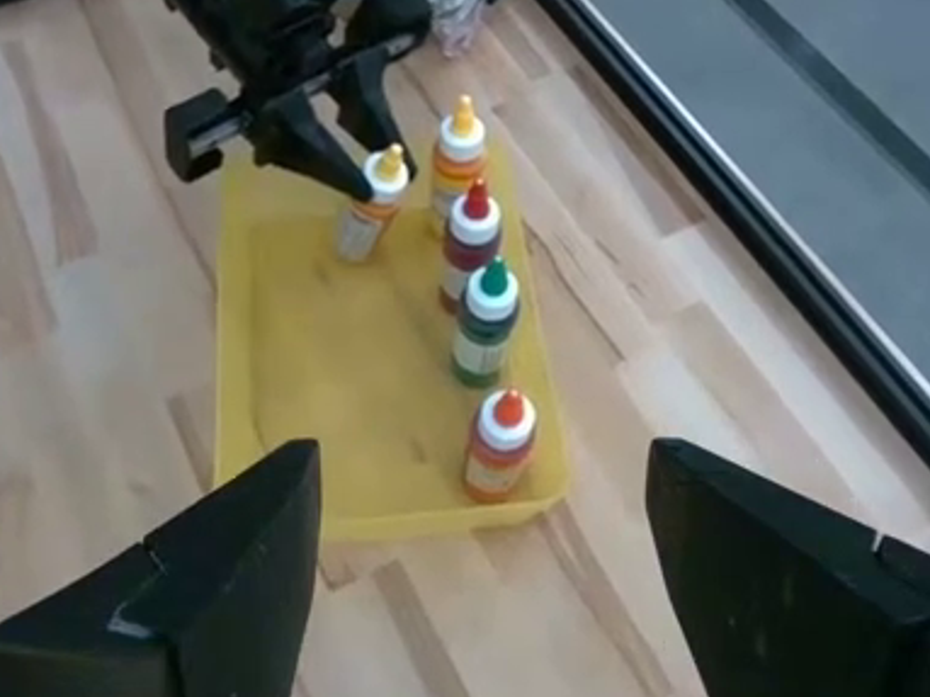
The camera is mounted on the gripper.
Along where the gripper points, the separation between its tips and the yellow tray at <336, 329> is 39.7 cm.
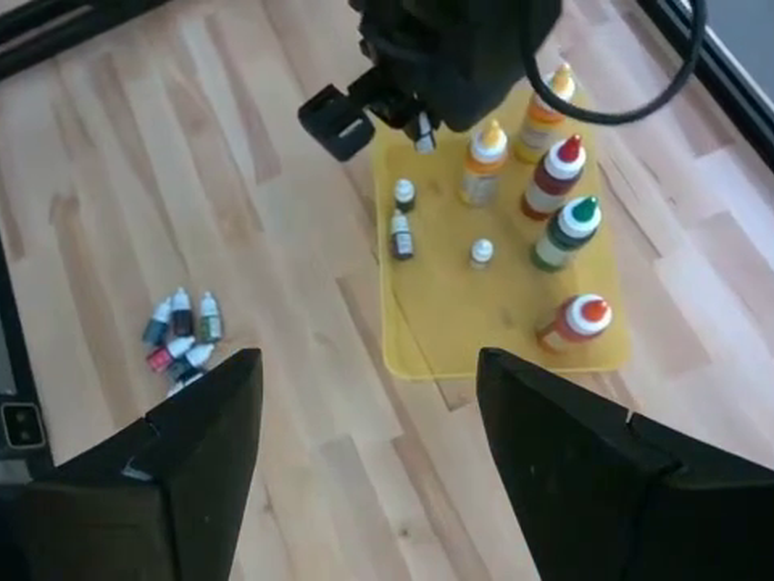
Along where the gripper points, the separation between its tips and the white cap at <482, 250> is 34.6 cm.
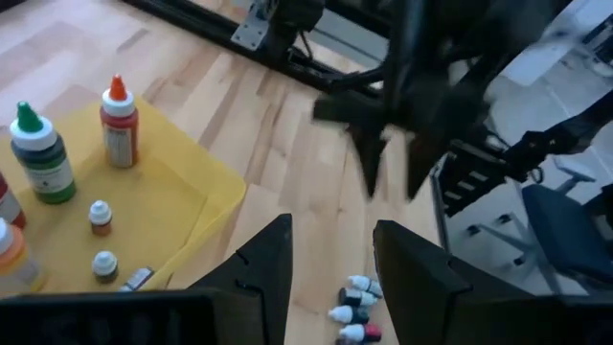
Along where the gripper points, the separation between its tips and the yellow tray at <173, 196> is 24.1 cm.
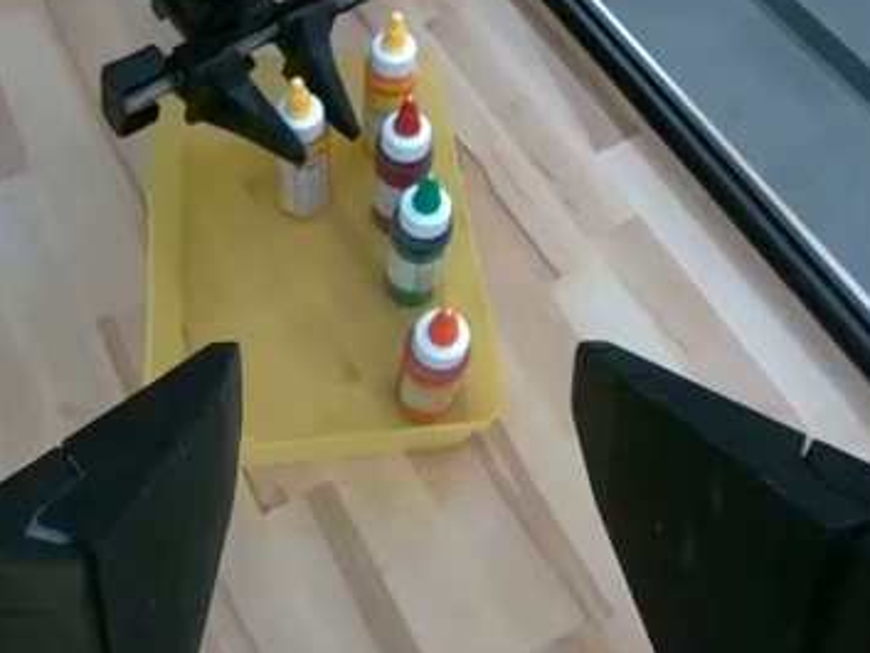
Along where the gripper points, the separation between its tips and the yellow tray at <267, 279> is 37.7 cm.
